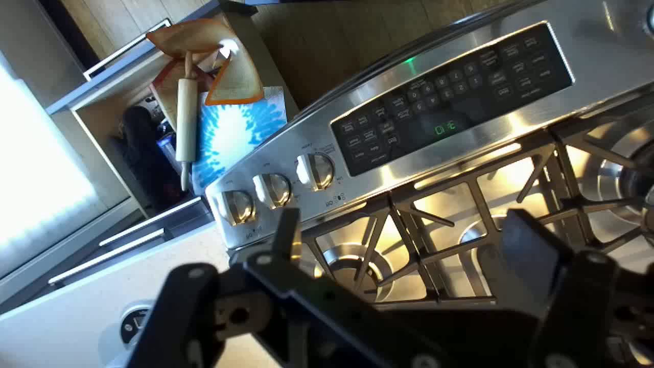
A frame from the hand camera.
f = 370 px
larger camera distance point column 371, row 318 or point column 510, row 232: point column 510, row 232
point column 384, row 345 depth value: 3.0 in
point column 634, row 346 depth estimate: 4.6 in
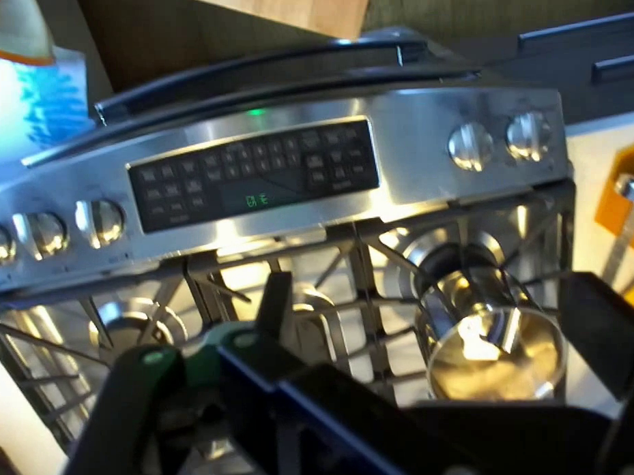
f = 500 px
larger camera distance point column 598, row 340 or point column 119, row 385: point column 598, row 340
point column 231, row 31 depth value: 45.7 in
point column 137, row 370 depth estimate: 4.2 in
